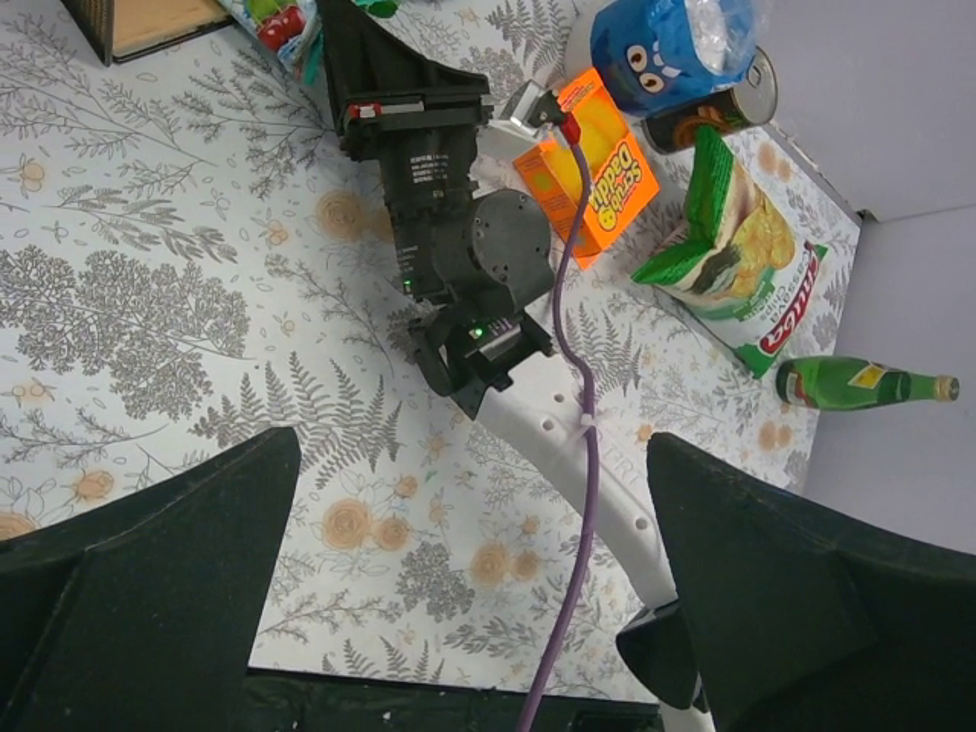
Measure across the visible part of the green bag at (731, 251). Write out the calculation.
Actual span ≈ 12.7 cm
Endpoints: (688, 306), (771, 203)
Span in pixels = √((771 - 688)² + (306 - 203)²) = 132 px
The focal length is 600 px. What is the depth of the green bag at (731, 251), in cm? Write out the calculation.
Distance from the camera = focal length × actual span / span in pixels = 600 × 12.7 / 132 = 57.7 cm
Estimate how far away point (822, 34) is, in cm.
62.8
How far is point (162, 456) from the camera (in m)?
0.395
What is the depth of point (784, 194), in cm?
77.8
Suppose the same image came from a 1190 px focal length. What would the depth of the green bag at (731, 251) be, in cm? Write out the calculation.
Distance from the camera = focal length × actual span / span in pixels = 1190 × 12.7 / 132 = 114.5 cm
